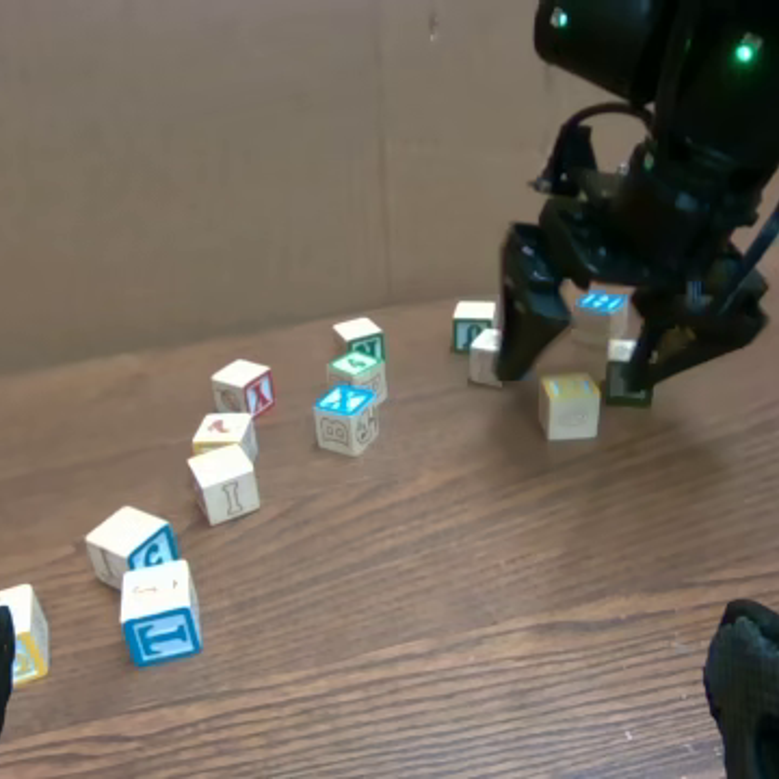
**Ranked by vertical place in the image, with rank 1 nearest the top edge, which of the lettered cube at <163, 639> or the white cube at <226, 477> has the lower-numbered rank?**
The white cube

**If the image were cropped to keep only x < width / 2, would the lettered cube at <163, 639> be cut out?**
No

**Would panning the wrist camera slightly right bring the white cube at <226, 477> nearer the image centre?**
No

**After mirroring the image left-to-right, which would appear higher, the lettered cube at <163, 639> or the white cube at <226, 477>?**
The white cube

